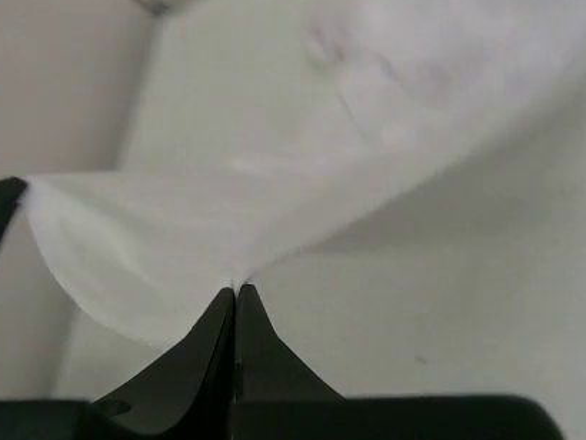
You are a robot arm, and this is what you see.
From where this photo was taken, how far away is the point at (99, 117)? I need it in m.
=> 0.807 metres
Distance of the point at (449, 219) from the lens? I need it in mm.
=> 384 millimetres
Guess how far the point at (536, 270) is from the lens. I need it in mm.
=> 341 millimetres
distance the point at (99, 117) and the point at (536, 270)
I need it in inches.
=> 25.9 inches
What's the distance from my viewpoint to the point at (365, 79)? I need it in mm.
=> 464 millimetres
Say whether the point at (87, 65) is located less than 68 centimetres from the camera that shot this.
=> no
